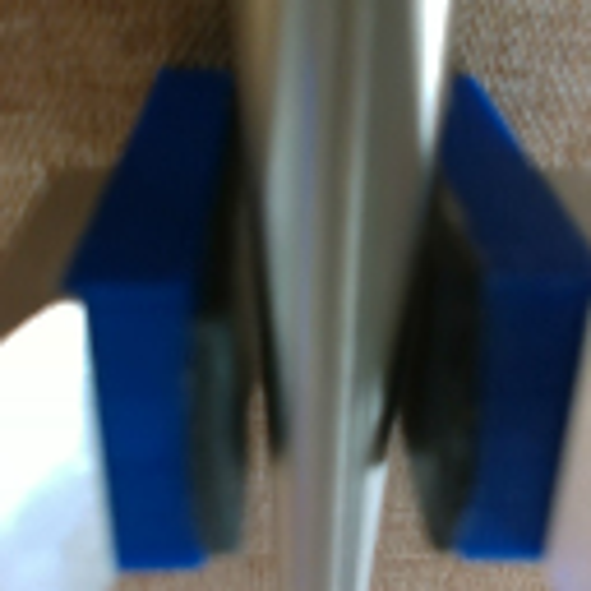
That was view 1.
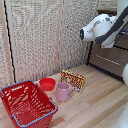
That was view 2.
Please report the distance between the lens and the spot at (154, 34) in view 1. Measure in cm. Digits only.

8.9

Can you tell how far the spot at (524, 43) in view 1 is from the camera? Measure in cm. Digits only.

9.1

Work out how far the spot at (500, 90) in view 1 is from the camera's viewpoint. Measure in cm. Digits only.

9.3

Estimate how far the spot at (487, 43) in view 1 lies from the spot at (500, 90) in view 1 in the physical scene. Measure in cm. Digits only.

0.6

